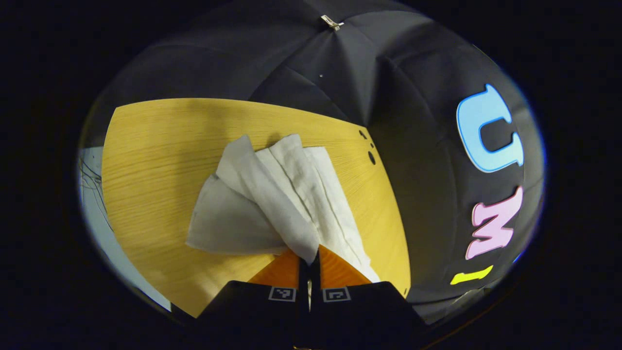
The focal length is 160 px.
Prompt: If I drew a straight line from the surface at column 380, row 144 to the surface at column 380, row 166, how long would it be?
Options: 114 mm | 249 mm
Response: 114 mm

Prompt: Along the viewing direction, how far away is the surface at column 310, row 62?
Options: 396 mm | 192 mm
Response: 396 mm

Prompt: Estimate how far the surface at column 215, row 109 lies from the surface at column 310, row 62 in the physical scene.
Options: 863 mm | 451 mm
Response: 451 mm

